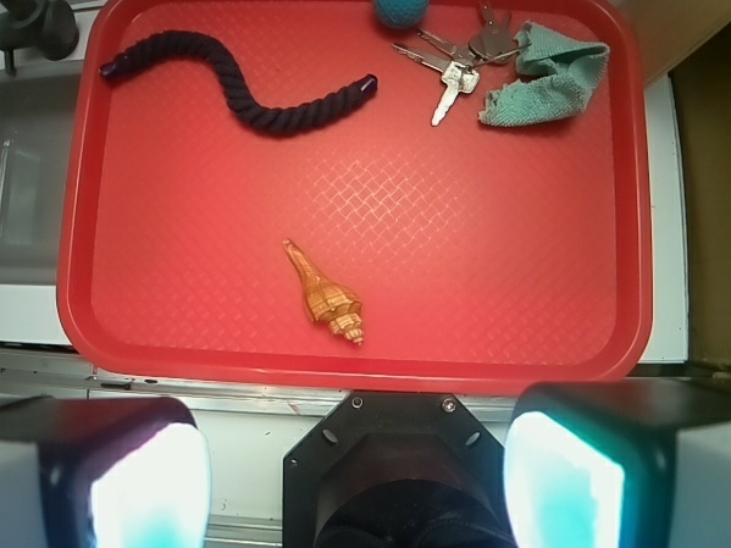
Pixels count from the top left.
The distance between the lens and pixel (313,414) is 0.276 m.
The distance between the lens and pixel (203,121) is 0.289 m.
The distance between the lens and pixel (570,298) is 0.288 m.
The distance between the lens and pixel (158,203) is 0.284 m.
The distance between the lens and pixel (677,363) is 0.291 m.
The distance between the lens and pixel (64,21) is 0.281 m.
